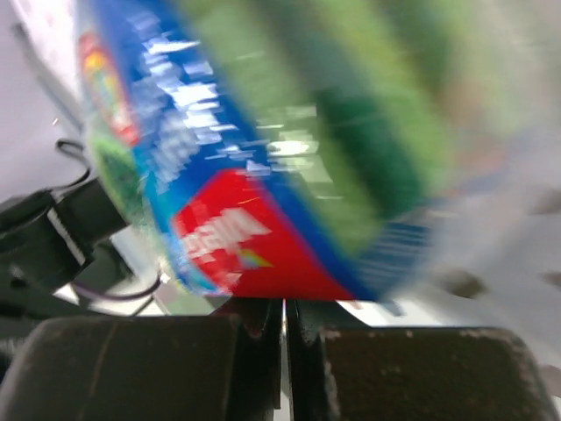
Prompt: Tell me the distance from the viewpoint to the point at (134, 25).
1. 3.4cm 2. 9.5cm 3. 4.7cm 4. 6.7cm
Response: 4

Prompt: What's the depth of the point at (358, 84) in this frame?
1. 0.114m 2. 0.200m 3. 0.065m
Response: 3

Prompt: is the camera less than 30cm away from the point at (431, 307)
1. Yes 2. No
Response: 1

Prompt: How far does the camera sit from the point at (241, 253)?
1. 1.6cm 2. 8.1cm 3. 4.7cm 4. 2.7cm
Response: 2

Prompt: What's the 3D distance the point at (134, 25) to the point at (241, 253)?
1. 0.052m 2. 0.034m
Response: 1

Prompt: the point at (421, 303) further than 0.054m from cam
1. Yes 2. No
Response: 1

